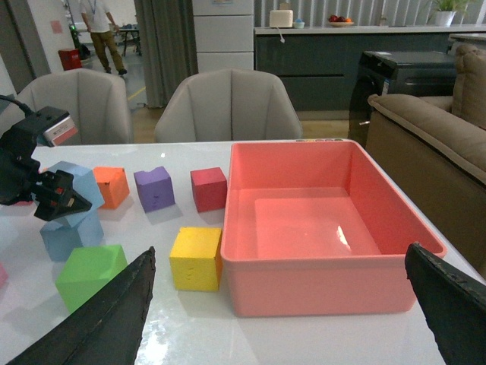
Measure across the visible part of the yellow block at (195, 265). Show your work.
Physical span ≈ 8.4 cm
Edge pixels: (195, 227), (195, 290)
Span in pixels = 290 - 227 = 63 px
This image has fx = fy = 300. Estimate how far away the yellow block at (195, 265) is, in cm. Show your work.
Distance from the camera = focal length * physical span / span in pixels = 300 * 8.4 / 63 = 40.0 cm
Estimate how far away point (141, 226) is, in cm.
54.6
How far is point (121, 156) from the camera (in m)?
0.82
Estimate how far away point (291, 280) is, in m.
0.34
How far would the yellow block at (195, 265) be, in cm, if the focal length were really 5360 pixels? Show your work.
Distance from the camera = focal length * physical span / span in pixels = 5360 * 8.4 / 63 = 714.7 cm
